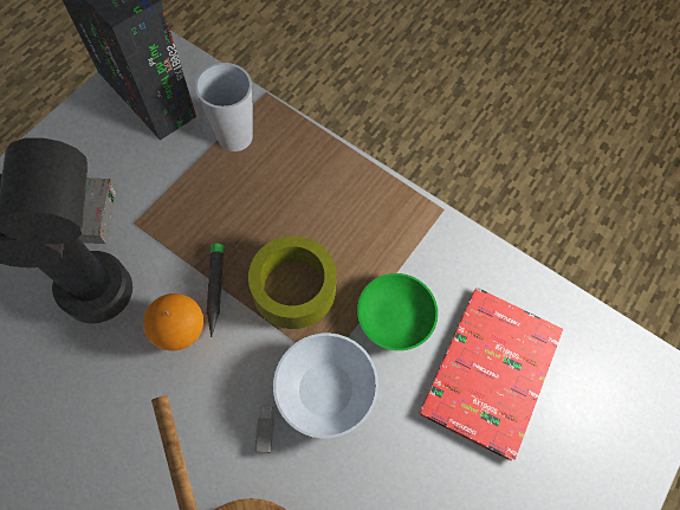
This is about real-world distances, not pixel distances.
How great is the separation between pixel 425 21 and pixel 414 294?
1321mm

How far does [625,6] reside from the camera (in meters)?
1.89

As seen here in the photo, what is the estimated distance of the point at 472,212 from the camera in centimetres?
158.0

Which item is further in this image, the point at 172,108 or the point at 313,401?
the point at 172,108

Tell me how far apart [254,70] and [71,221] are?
1.31 metres

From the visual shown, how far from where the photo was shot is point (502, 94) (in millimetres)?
1735

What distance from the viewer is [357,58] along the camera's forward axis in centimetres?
176.3

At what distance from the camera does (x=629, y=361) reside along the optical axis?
74.6cm

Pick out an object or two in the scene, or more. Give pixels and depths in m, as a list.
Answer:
- bowl (325, 386): 0.717 m
- cup (224, 92): 0.805 m
- book (492, 374): 0.718 m
- box (121, 27): 0.662 m

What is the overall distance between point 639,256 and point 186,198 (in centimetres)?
123.8

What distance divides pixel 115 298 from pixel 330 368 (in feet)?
0.87

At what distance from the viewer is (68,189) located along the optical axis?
51.7 centimetres

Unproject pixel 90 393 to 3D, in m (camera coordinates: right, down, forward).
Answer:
(-0.287, 0.160, 0.712)

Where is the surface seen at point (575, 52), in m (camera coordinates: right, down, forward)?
(0.719, -0.617, 1.807)

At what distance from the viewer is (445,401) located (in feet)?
2.31

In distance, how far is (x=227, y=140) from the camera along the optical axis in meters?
0.81
